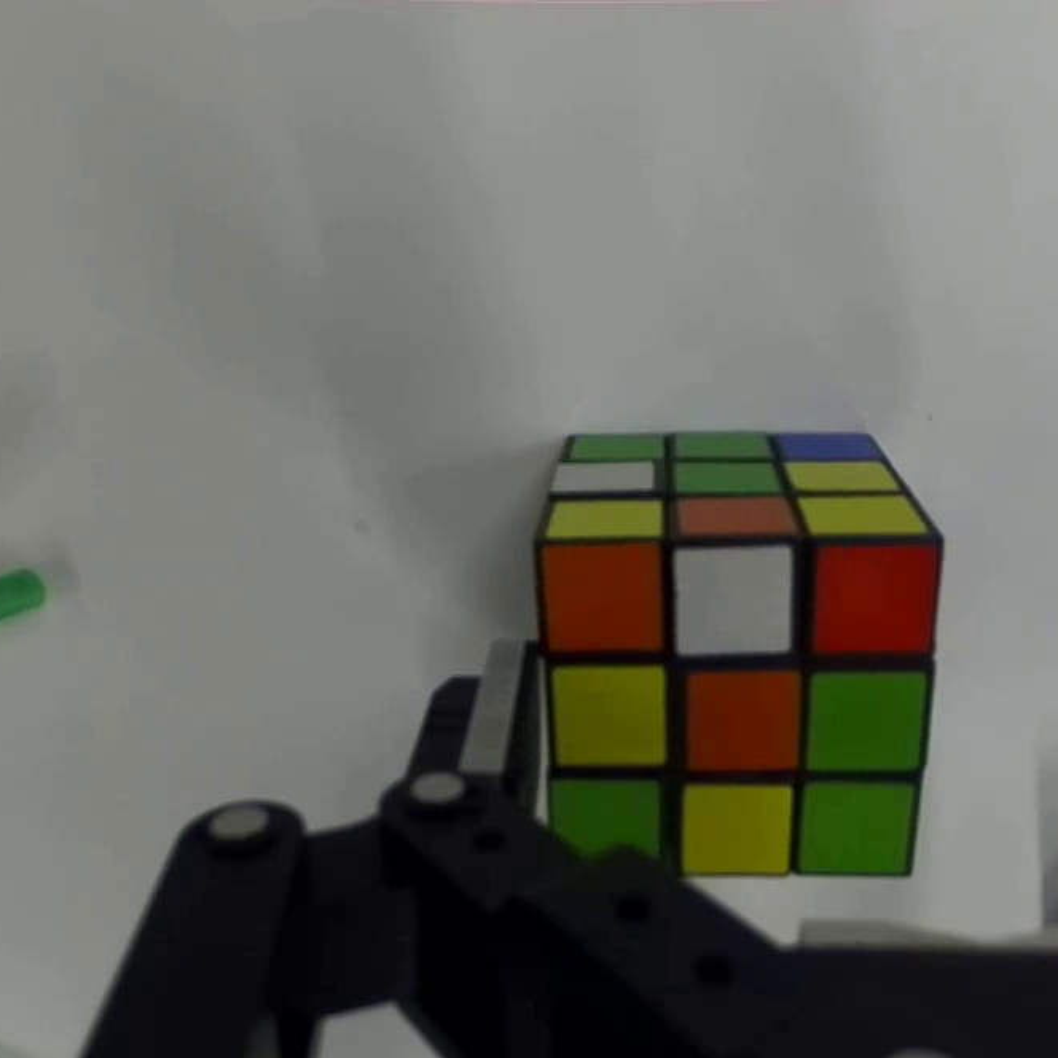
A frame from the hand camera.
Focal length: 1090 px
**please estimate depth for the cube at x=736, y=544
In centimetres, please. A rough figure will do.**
Close to 14 centimetres.

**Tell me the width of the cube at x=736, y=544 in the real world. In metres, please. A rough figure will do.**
It measures about 0.05 metres.

